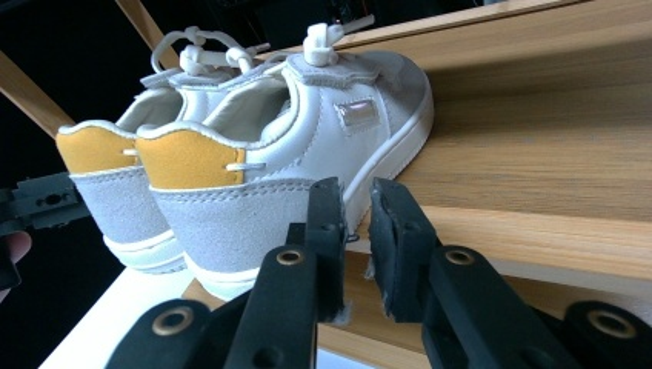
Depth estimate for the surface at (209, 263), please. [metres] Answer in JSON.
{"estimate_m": 0.119}
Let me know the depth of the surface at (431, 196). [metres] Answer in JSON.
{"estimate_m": 0.139}
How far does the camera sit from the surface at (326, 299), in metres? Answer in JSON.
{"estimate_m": 0.076}
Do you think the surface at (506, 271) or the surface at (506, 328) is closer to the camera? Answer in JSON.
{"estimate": "surface at (506, 328)"}
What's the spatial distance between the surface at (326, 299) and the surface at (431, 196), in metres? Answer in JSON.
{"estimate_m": 0.080}
